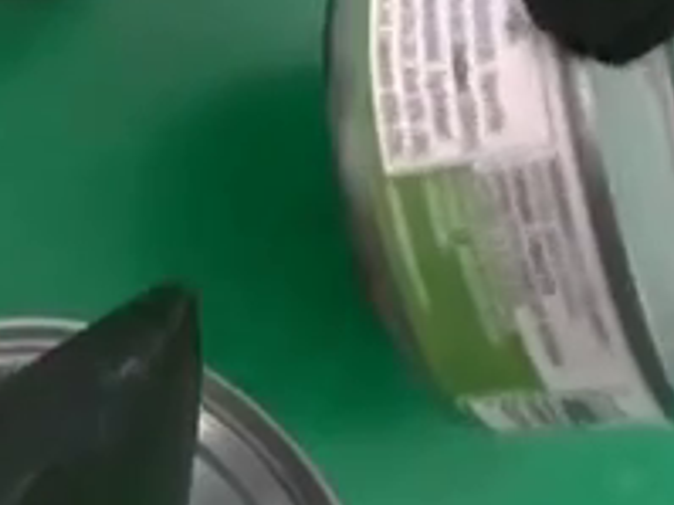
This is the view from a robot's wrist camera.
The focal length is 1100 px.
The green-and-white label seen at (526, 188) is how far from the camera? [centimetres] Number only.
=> 13.1
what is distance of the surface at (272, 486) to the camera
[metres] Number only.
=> 0.141
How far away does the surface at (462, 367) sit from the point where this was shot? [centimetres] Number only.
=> 14.5
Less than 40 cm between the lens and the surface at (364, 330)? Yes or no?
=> yes
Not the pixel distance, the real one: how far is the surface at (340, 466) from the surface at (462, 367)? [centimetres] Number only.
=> 4.2
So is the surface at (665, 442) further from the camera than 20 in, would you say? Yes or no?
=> no
